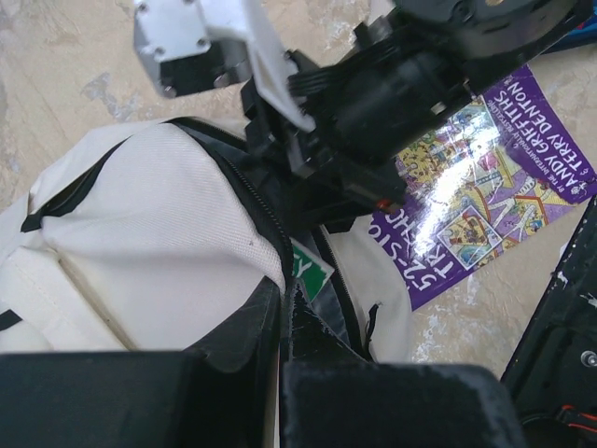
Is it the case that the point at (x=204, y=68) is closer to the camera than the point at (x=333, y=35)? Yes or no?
Yes.
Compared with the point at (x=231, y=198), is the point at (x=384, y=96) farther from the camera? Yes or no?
No.
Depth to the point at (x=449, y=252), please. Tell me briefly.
Roughly 29.9 centimeters.
